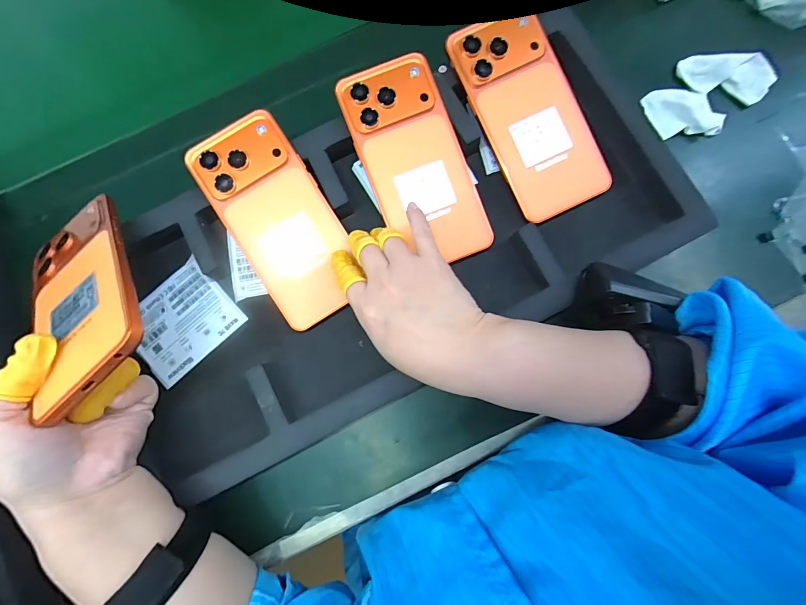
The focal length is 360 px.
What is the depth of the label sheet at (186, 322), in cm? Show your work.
Edges: (140, 356), (220, 286)
True span ≈ 8.7 cm
Span in pixels = √((220 − 140)² + (356 − 286)²) = 106 px
Depth = focal length × true span ÷ span in pixels = 360 × 8.7 ÷ 106 = 29.5 cm
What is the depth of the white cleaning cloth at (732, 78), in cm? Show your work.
Edges: (676, 75), (777, 75)
True span ≈ 8.6 cm
Span in pixels = 777 − 676 = 101 px
Depth = focal length × true span ÷ span in pixels = 360 × 8.6 ÷ 101 = 30.7 cm
